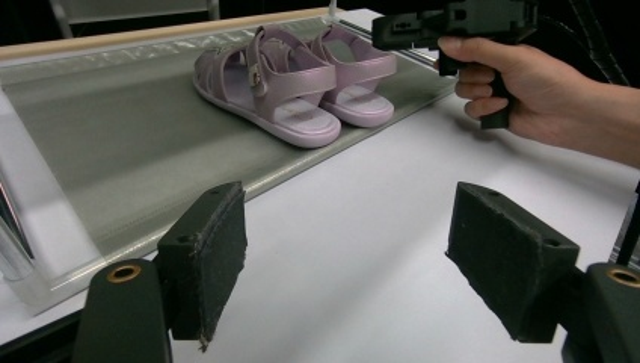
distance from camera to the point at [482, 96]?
about 12.0 inches
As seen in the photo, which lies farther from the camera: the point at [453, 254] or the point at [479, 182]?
the point at [479, 182]
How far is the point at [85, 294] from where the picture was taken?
about 6.6 inches
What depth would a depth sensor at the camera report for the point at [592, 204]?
about 10.7 inches
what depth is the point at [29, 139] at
about 9.6 inches
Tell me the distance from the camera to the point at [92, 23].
about 57.0 inches
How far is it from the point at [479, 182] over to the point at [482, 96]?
about 3.5 inches
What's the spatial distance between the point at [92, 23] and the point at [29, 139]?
about 62.7 inches
